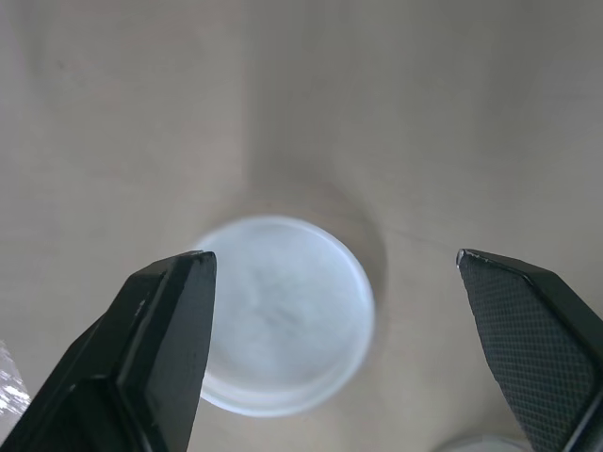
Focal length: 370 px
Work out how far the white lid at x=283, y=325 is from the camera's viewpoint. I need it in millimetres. About 123 mm
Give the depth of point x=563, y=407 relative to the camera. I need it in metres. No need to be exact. About 0.06 m
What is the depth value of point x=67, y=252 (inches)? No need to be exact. About 5 in
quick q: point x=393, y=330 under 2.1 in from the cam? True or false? False
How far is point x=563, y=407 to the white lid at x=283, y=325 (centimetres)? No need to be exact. About 8 cm
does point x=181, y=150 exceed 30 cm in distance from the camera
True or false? False
